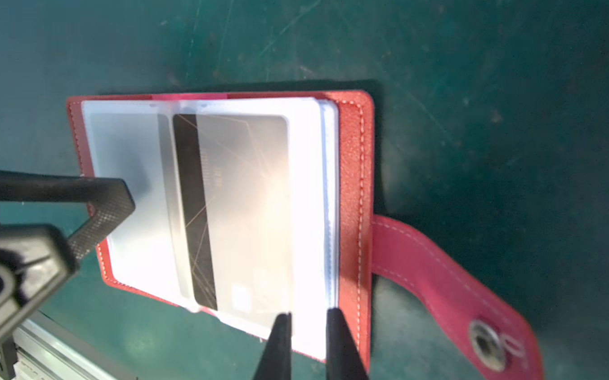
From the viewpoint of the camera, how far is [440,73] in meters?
0.090

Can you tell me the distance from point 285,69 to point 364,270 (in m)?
0.074

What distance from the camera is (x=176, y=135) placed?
0.418ft

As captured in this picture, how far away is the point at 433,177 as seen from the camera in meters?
0.100

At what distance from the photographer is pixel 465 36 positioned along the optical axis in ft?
0.280

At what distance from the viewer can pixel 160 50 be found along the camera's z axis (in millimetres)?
129

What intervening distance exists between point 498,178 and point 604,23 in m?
0.043

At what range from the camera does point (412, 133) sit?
0.098 metres

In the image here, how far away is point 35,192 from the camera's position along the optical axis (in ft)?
0.391

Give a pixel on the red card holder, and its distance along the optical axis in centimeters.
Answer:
(353, 187), 10.7 centimeters

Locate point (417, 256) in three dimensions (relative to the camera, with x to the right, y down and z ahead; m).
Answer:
(0.037, 0.020, 0.103)

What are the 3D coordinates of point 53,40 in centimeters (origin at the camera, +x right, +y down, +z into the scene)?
(-13.9, -7.7, 15.7)

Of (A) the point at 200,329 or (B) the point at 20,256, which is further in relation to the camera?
(A) the point at 200,329

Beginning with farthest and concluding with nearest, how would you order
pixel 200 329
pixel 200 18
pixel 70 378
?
pixel 70 378, pixel 200 329, pixel 200 18

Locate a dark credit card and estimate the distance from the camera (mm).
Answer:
(234, 205), 124 mm

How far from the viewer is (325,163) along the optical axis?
0.105 metres

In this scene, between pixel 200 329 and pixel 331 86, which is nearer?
pixel 331 86

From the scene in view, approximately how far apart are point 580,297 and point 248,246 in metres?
0.110

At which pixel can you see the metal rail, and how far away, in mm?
[88,378], 249 mm

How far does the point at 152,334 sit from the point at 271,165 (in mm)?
147
